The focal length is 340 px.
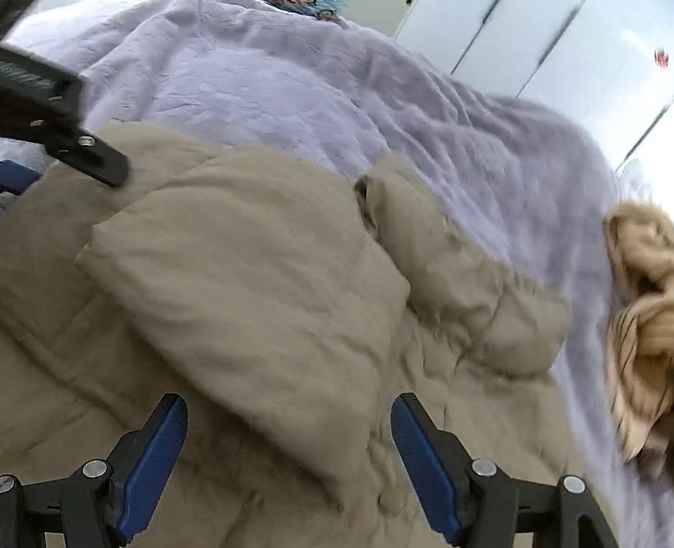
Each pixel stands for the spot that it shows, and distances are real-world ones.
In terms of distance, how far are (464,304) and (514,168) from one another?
397 mm

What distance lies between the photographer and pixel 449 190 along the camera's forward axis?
44.6 centimetres

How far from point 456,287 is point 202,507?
0.224 m

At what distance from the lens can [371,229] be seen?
0.852 ft

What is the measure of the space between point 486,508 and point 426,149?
49.5 centimetres

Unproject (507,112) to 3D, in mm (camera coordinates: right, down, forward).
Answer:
(351, -330, 580)

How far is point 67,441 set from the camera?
0.096m

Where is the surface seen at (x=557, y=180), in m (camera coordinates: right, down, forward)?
(0.397, -0.175, 0.509)

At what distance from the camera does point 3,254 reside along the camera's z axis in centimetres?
11.4

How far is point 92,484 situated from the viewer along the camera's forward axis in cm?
5.0

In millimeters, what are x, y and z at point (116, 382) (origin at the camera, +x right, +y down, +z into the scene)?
(-95, 46, 122)

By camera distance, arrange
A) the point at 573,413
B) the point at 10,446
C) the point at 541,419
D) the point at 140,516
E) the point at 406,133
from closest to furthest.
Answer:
1. the point at 140,516
2. the point at 10,446
3. the point at 541,419
4. the point at 573,413
5. the point at 406,133

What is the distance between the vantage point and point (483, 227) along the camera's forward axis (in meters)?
0.434

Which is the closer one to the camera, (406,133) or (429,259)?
(429,259)

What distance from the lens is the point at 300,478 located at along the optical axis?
13.6 cm

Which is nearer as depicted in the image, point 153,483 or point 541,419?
point 153,483

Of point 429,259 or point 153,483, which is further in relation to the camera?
point 429,259

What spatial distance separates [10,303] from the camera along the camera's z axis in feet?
0.362

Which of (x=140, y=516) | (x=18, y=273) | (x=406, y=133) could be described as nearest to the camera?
(x=140, y=516)

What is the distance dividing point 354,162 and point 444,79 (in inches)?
16.61

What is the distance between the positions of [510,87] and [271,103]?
1.870 m

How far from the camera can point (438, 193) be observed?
0.421 meters

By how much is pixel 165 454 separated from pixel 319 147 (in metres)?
0.320
